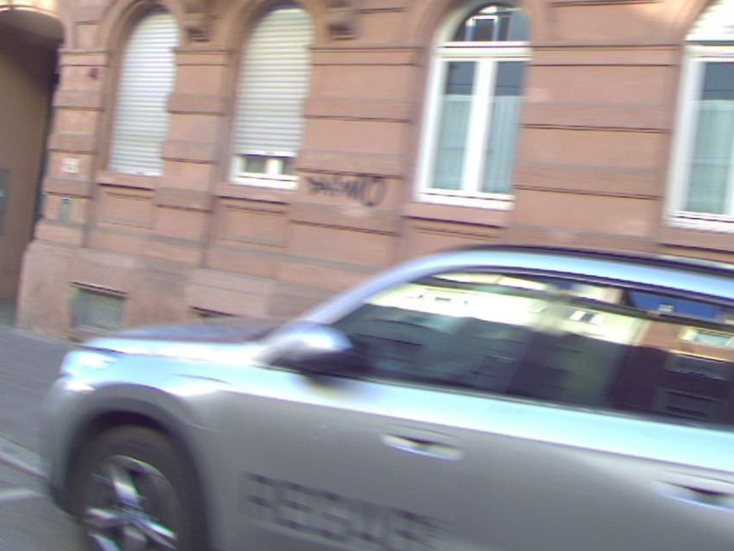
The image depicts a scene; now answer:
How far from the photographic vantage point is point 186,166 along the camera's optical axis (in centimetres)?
892

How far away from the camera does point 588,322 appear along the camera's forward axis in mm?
3012

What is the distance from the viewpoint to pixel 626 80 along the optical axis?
20.9 feet

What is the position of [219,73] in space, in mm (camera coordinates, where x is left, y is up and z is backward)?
(1473, 1967, -8733)

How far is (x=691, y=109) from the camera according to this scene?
251 inches

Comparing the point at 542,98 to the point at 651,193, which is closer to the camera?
the point at 651,193

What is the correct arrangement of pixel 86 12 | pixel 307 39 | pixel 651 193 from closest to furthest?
1. pixel 651 193
2. pixel 307 39
3. pixel 86 12

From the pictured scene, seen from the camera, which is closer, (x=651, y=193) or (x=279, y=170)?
(x=651, y=193)

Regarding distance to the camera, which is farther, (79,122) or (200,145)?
(79,122)

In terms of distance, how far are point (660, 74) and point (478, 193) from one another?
1815 millimetres

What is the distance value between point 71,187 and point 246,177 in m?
2.30

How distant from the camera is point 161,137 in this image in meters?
9.49

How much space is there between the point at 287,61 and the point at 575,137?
3.26 metres

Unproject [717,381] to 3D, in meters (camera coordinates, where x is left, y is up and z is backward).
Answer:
(-1.67, -0.48, -3.98)

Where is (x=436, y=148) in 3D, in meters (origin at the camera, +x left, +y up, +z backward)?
(-0.64, 1.11, -7.67)

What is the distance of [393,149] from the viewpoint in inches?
295

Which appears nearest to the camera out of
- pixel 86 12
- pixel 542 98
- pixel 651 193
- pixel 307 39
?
pixel 651 193

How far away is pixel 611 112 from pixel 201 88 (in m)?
4.36

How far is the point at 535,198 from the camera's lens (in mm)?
6748

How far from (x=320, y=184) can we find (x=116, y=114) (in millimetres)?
3234

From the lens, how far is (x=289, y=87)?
8.50 m

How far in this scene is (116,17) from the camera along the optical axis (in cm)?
968

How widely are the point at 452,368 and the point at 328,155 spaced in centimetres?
390
